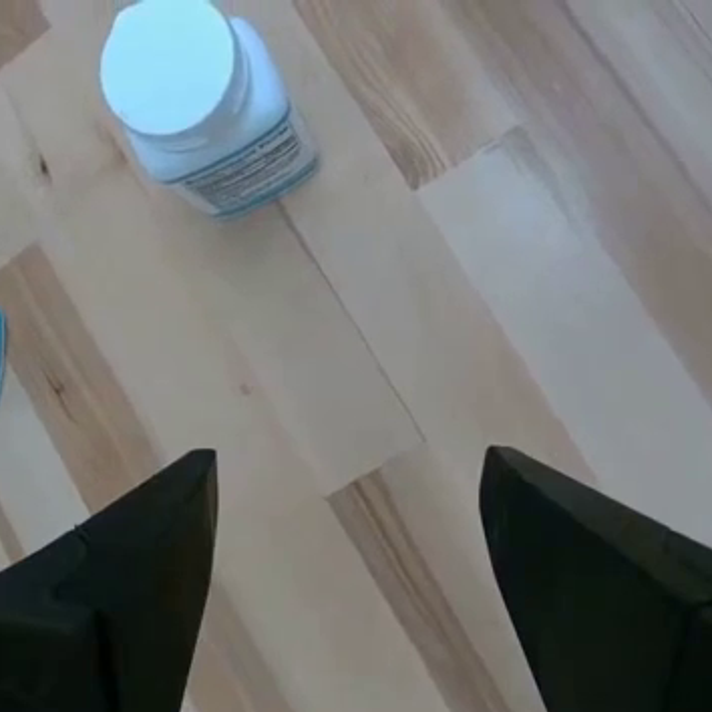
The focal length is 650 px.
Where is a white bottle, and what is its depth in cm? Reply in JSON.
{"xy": [192, 83], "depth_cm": 17.2}
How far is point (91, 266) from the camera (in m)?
0.270
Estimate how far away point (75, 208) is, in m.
0.272
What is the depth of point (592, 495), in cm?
8.6
